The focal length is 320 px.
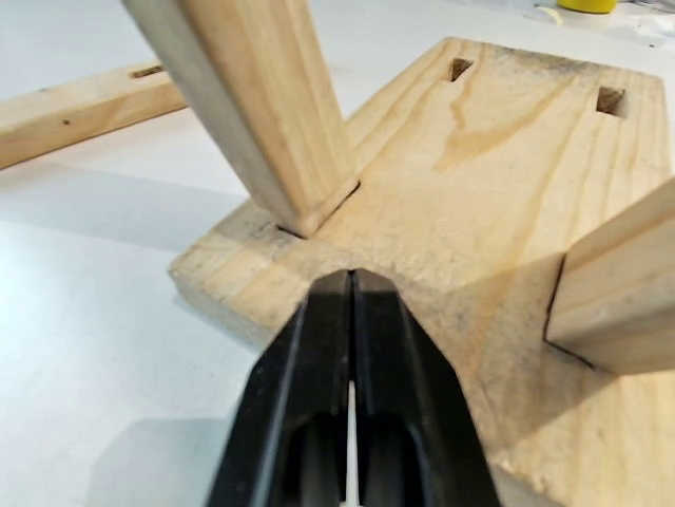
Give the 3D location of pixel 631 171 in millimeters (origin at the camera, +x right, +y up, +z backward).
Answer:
(127, 43, -139)

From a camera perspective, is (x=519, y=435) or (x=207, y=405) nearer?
(x=519, y=435)

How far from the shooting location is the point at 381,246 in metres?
0.111

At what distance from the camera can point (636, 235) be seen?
0.075m

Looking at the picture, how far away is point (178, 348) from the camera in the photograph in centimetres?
12.0

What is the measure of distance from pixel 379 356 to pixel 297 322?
0.77 inches

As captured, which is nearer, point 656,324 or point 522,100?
point 656,324

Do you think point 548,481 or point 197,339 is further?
point 197,339

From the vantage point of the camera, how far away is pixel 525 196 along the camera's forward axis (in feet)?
0.414

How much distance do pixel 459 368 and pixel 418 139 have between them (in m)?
0.108

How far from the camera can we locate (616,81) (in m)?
0.187

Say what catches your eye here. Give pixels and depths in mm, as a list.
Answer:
- seat board (506,157): 141 mm

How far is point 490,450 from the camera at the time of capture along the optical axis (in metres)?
0.074

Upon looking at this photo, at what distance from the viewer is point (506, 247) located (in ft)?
0.363

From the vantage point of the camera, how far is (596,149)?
147mm

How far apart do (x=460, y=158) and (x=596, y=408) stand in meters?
0.103

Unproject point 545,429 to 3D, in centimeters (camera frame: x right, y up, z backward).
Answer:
(4.9, -3.8, -7.7)

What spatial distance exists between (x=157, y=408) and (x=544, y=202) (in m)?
0.158
